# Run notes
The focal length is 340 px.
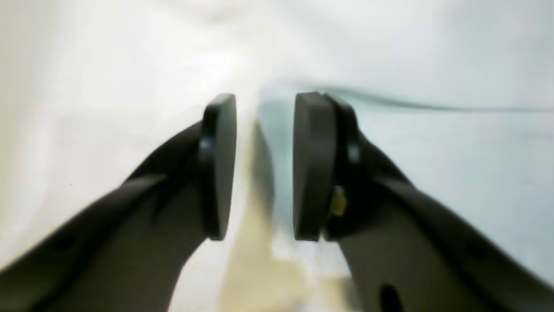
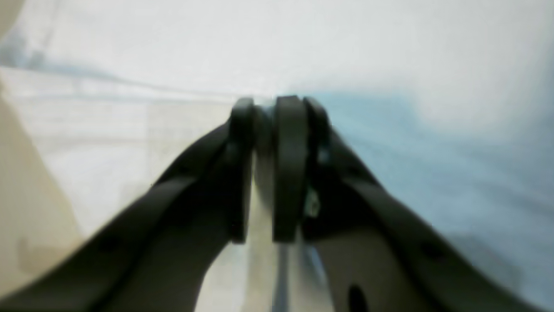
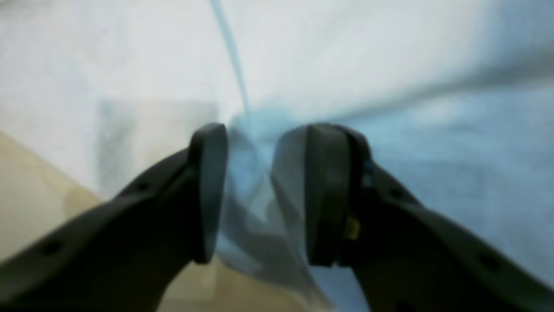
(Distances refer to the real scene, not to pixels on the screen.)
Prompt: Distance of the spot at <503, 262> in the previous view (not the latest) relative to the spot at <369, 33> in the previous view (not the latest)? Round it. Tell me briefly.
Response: Around 10 centimetres.

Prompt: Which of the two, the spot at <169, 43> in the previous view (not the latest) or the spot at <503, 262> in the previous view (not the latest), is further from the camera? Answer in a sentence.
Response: The spot at <169, 43> in the previous view (not the latest) is the farther one.

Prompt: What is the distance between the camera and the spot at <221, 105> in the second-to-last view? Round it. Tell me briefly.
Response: Roughly 15 centimetres from the viewpoint.

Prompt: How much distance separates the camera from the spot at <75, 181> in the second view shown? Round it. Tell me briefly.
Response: Estimated at 16 centimetres.

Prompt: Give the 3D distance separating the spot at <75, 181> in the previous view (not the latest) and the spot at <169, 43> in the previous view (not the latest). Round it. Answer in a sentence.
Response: My estimate is 8 centimetres.

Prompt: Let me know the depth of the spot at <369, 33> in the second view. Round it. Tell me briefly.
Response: Estimated at 13 centimetres.

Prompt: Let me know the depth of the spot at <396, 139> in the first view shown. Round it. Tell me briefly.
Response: About 15 centimetres from the camera.

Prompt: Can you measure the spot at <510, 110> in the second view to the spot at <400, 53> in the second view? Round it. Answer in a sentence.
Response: I'd say 4 centimetres.

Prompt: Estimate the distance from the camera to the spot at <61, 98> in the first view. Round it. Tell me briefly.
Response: Maybe 16 centimetres.

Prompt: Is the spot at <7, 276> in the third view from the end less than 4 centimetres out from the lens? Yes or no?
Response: no

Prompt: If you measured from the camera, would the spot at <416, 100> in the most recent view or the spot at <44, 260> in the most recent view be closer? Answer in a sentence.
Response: I'd say the spot at <44, 260> in the most recent view.

